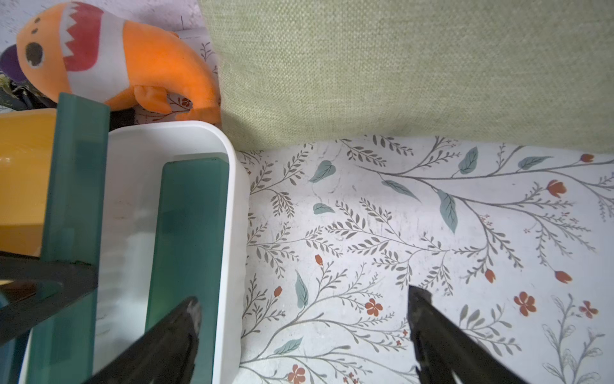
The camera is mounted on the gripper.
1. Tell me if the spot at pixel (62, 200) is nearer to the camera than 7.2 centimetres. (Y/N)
N
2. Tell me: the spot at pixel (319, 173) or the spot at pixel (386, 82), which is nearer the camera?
the spot at pixel (386, 82)
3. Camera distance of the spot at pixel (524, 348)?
17.9 centimetres
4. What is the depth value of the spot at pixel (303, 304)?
21.1 centimetres
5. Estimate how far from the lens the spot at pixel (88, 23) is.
22.1 centimetres
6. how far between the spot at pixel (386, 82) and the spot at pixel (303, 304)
19.4 centimetres
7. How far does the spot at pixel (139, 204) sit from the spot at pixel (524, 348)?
40.1 centimetres
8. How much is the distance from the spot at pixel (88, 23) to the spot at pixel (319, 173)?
27.9 centimetres
